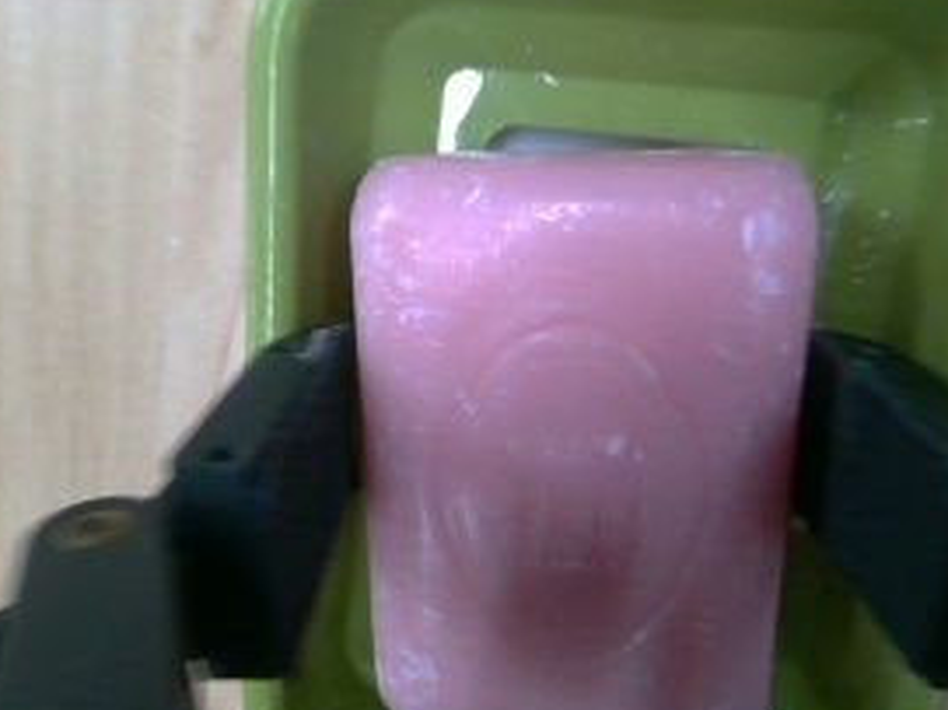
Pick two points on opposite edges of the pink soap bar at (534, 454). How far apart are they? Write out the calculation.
True size ≈ 4.4 cm
Opposite edges: (369, 454), (788, 454)
Size in the image = 788 - 369 = 419 px
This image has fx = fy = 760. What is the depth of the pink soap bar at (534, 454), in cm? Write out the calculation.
Distance from the camera = focal length · true size / size in the image = 760 · 4.4 / 419 = 8.0 cm
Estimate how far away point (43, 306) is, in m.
0.138
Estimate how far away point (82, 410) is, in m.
0.142
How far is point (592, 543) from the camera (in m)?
0.080
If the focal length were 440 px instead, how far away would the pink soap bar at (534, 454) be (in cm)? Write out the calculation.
Distance from the camera = focal length · true size / size in the image = 440 · 4.4 / 419 = 4.6 cm
